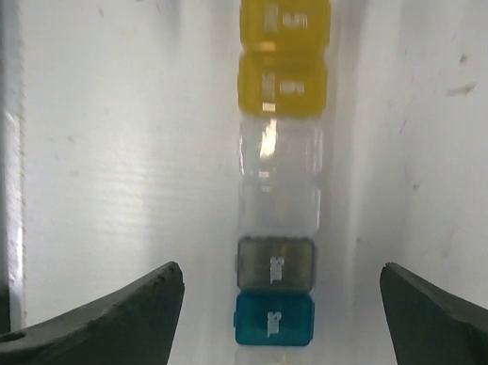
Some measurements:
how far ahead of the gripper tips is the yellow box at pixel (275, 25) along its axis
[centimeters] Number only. 9.6
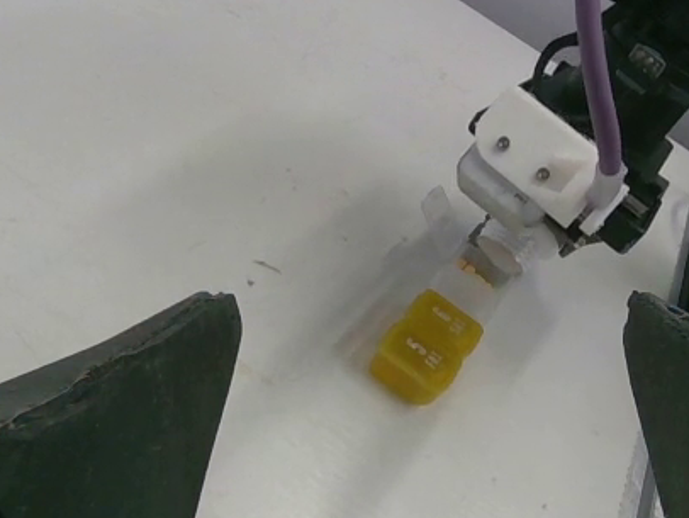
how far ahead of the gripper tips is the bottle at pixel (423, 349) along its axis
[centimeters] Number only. 8.8
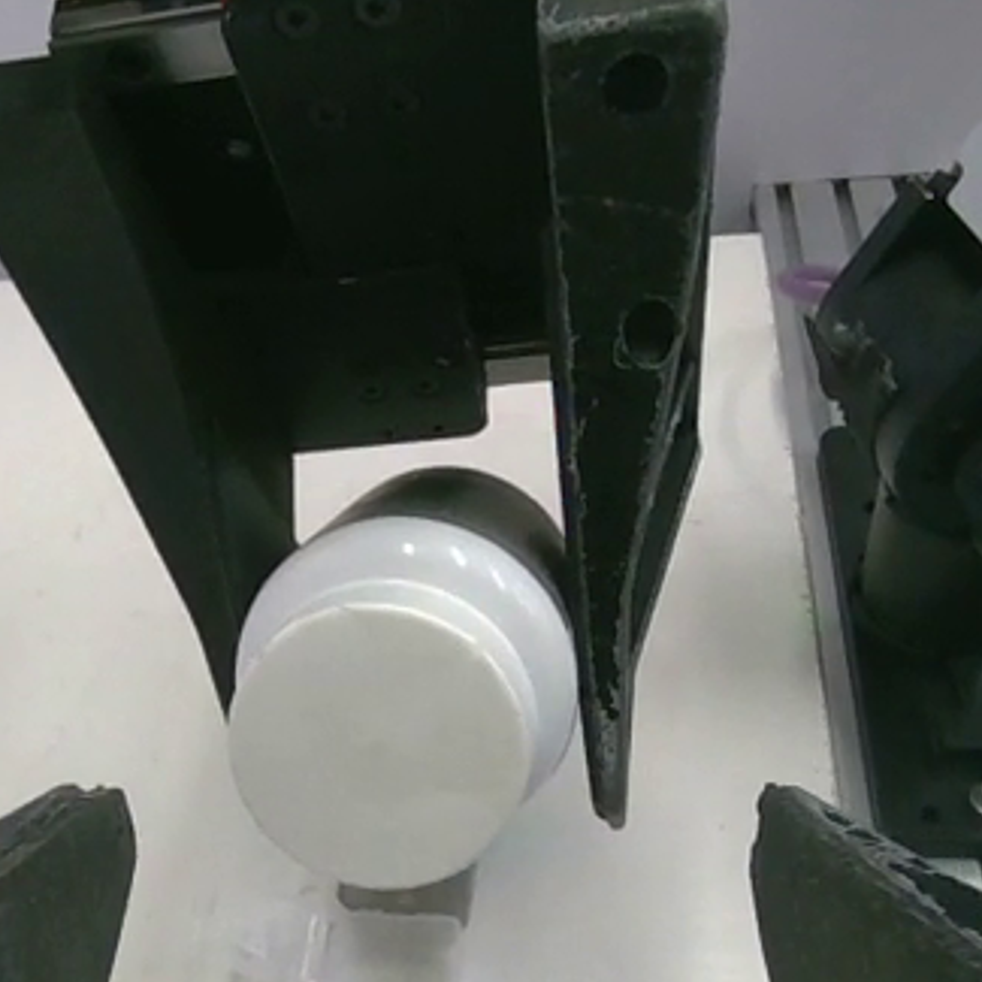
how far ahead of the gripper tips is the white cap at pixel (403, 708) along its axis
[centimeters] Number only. 0.9
